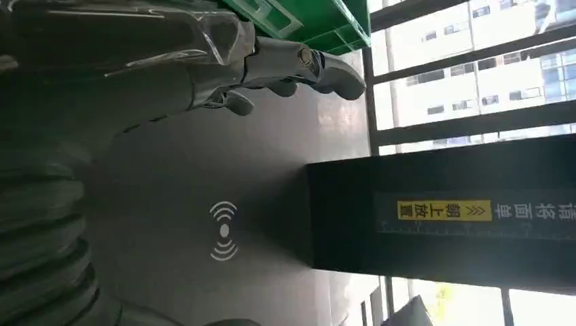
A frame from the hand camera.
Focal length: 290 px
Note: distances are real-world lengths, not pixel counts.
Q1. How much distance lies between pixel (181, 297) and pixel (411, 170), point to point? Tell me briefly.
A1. Estimated: 23.7 cm.

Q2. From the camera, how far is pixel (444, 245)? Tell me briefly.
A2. 27.6 cm from the camera.

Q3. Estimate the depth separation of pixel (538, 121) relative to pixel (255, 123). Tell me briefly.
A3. Pixel (538, 121) is 109.9 cm farther back.

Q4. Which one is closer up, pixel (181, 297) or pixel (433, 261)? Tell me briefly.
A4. Pixel (181, 297).

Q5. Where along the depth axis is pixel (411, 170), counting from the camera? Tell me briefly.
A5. Close to 29.7 cm.

